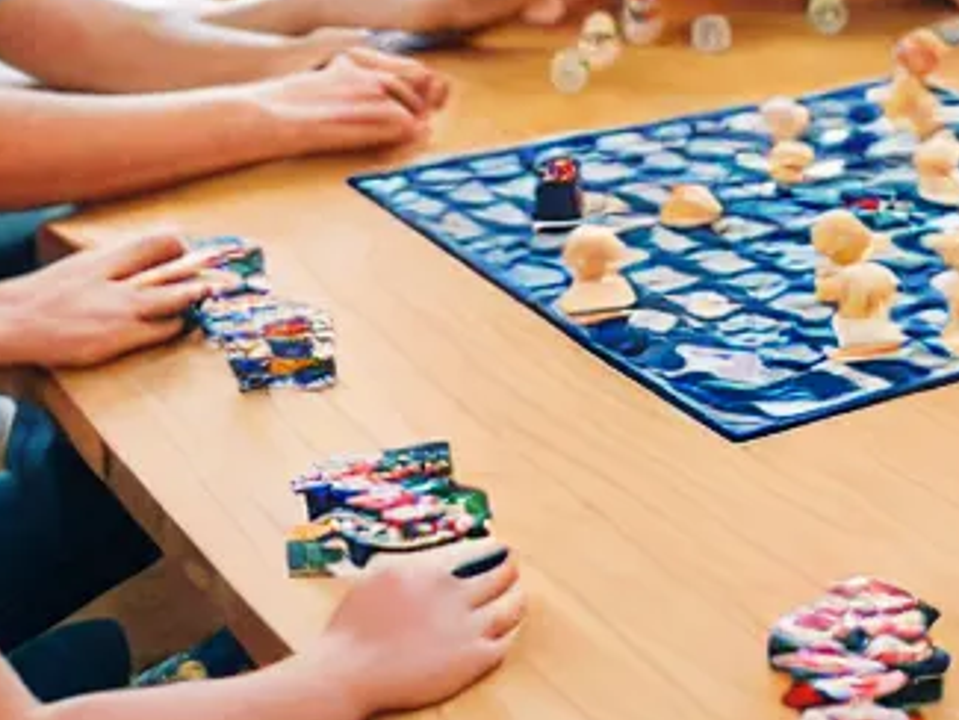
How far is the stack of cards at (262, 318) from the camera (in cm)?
111.0
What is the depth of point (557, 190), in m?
1.29
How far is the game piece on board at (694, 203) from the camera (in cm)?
126.5
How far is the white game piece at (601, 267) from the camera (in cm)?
113.3
